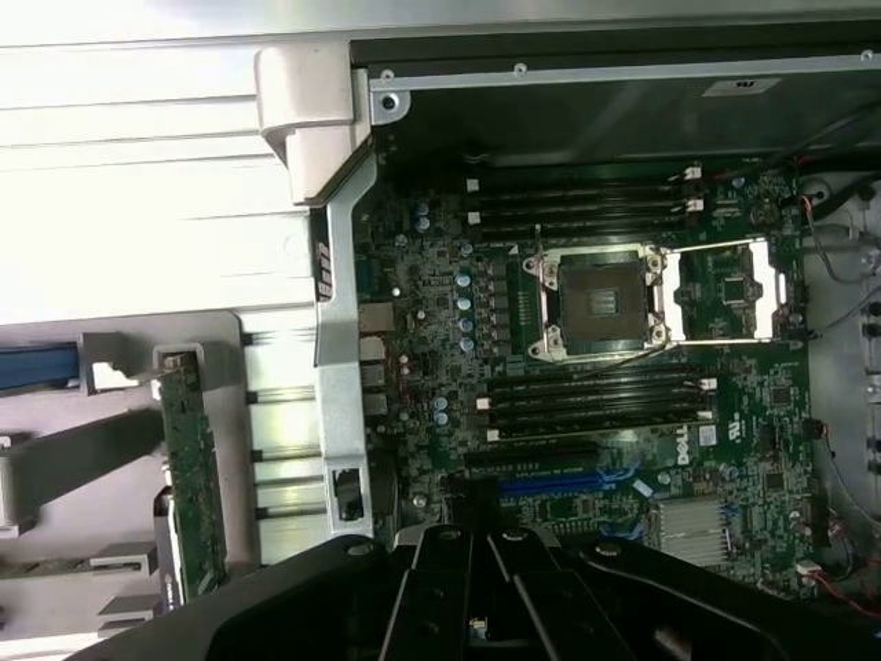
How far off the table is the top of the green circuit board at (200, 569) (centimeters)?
7.7 centimeters

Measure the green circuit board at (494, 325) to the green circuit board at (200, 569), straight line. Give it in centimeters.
22.6 centimeters

